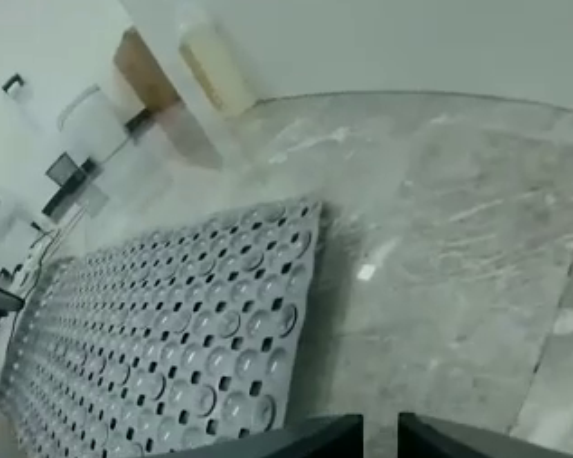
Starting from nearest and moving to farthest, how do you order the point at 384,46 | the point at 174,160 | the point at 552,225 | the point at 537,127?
the point at 552,225, the point at 537,127, the point at 384,46, the point at 174,160

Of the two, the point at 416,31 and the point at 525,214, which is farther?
the point at 416,31

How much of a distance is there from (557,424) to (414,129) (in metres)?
0.294

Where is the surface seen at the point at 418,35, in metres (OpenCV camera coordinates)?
(0.141, -0.247, 0.285)

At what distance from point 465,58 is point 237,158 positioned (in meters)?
0.346

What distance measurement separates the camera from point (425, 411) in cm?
10.8

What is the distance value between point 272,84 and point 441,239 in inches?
21.17

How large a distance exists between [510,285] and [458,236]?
5.1cm

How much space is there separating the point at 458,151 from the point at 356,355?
20.3cm

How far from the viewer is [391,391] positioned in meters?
0.124

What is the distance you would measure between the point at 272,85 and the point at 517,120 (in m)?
0.493

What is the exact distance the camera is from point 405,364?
12.8 cm

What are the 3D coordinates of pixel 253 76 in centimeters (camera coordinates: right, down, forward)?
(-8.4, -33.2, 60.4)

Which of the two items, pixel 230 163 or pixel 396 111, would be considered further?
pixel 230 163

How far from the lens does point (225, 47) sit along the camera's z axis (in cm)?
58.2

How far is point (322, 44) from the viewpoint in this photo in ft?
1.344

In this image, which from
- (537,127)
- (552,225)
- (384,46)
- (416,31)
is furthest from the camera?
(384,46)

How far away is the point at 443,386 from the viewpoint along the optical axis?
0.110 m

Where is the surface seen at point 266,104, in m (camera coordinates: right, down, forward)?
(-0.053, -0.275, 0.617)

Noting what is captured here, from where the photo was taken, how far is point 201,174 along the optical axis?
19.23 inches

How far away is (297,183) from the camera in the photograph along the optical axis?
0.303 m

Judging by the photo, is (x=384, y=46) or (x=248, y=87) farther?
(x=248, y=87)

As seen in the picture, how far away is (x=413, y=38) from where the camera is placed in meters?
0.293
